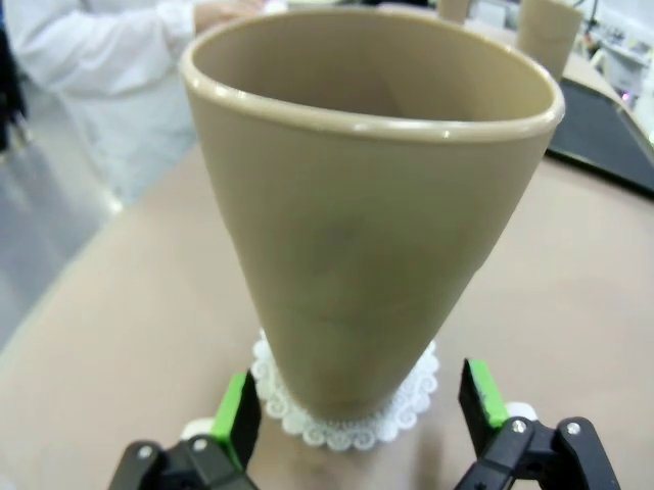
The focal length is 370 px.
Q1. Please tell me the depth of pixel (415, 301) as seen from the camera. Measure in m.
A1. 0.089 meters.

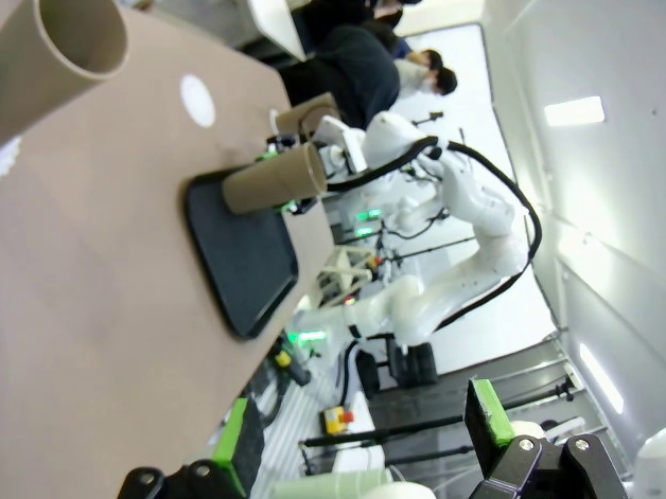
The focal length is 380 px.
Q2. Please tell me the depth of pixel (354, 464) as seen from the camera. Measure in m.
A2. 1.107 meters.

